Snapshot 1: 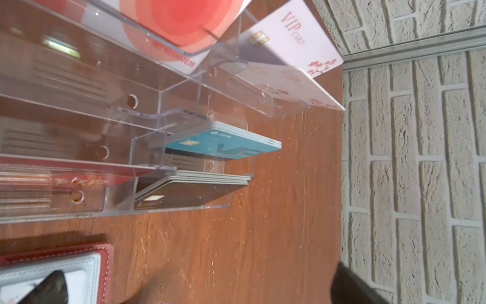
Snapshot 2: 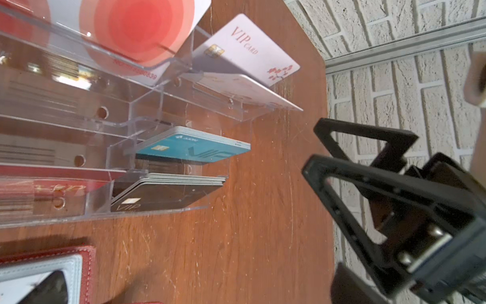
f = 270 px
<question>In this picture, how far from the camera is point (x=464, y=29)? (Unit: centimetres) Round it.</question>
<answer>65 cm</answer>
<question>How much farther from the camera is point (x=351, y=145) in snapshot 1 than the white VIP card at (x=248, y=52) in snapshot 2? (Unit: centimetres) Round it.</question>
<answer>57 cm</answer>
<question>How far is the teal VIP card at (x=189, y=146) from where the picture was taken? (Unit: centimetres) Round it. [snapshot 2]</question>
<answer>18 cm</answer>
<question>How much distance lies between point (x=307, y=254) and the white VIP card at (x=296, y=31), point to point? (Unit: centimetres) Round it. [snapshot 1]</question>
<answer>41 cm</answer>
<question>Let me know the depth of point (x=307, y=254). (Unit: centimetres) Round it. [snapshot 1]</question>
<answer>49 cm</answer>
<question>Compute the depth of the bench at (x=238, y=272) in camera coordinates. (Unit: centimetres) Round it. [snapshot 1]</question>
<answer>30 cm</answer>
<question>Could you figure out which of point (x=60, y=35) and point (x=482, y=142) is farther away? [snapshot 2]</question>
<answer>Point (x=482, y=142)</answer>
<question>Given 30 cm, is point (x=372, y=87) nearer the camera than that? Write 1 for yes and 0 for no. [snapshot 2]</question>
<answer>0</answer>
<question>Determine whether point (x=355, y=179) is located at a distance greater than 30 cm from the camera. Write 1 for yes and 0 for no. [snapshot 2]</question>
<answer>0</answer>
